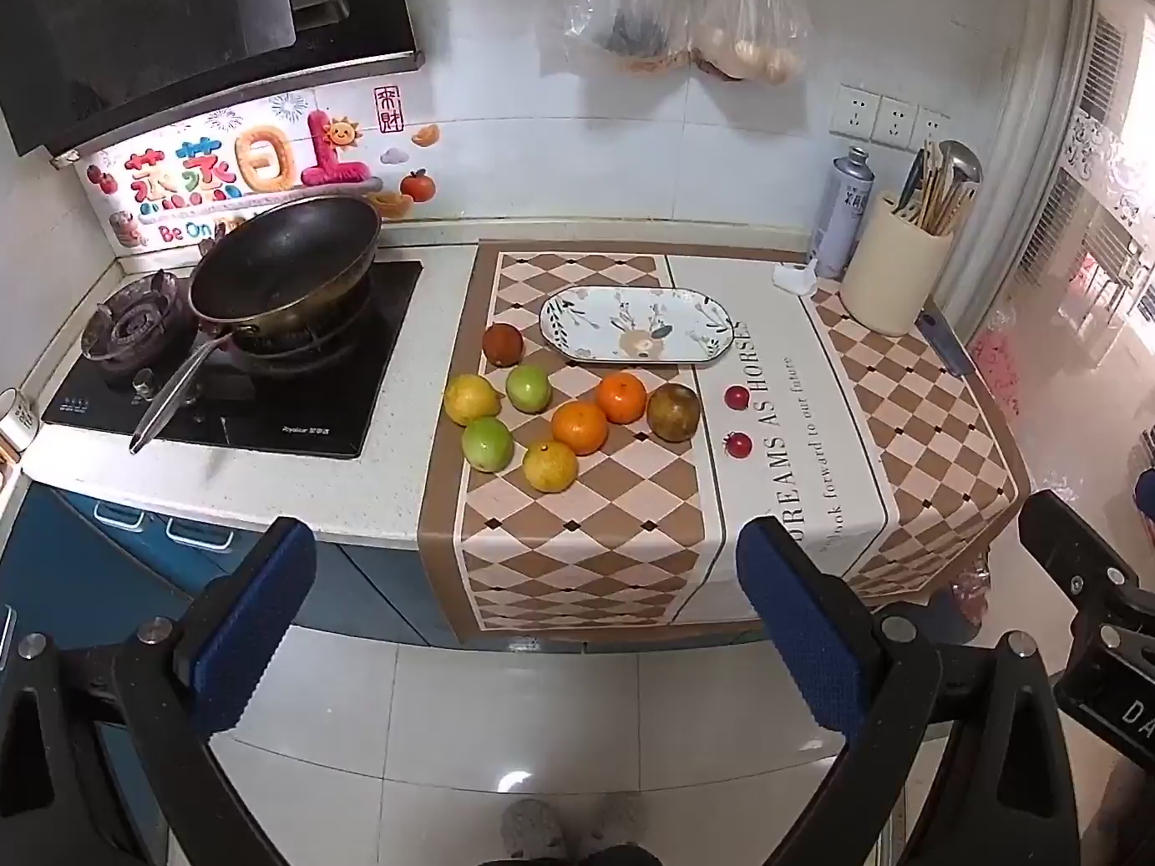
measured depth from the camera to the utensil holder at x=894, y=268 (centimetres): 64.3
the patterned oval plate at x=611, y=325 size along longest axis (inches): 11.2
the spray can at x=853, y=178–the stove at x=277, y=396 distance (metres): 0.969
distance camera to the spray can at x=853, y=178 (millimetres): 685
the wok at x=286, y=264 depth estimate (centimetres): 77.2
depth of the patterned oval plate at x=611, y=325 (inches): 29.2
